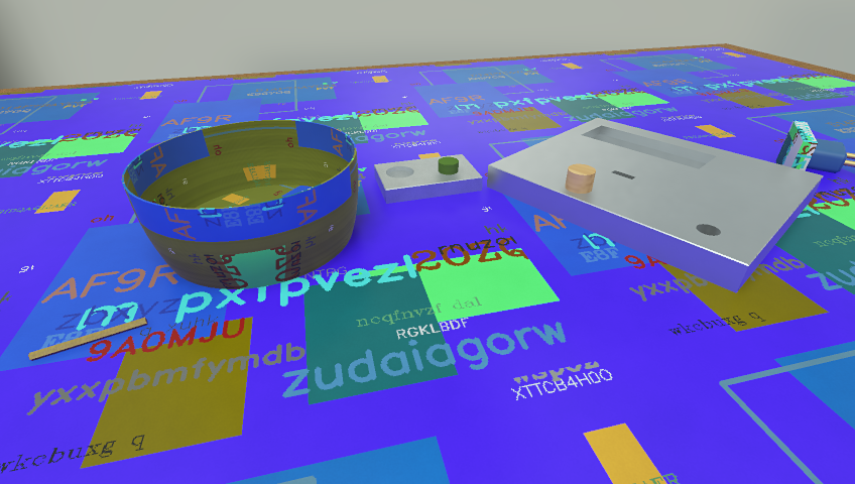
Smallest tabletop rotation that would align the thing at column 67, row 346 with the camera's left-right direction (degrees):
30
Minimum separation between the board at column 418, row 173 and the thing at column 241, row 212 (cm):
2.6
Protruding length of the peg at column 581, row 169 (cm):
1.3
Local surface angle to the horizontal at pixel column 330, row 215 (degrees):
86
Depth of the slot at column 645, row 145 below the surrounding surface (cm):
0.8
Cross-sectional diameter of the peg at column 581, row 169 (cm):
1.8
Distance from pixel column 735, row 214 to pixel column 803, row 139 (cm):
11.7
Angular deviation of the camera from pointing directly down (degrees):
57
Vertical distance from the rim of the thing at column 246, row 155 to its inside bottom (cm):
4.8
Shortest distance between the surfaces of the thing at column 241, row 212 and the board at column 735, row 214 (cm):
10.3
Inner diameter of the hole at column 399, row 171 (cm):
2.1
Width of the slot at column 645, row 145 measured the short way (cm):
3.5
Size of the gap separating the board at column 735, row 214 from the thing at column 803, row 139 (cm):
0.8
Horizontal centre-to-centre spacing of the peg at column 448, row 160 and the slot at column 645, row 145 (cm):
16.5
